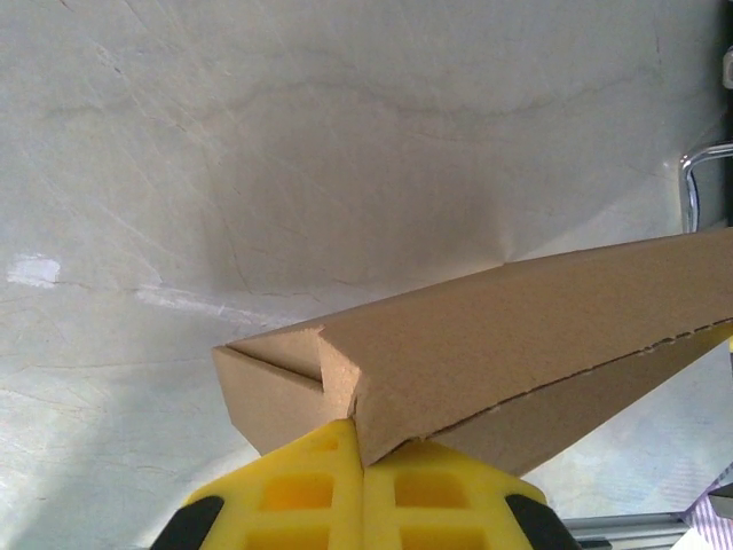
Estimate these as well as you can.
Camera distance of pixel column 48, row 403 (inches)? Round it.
~10 in
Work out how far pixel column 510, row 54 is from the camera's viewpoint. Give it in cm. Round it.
~24 cm
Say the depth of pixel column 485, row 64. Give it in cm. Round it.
~24 cm
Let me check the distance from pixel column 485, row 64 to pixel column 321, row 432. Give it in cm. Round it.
~22 cm
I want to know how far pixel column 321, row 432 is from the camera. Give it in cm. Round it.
~8 cm
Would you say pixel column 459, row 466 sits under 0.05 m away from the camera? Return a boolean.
false
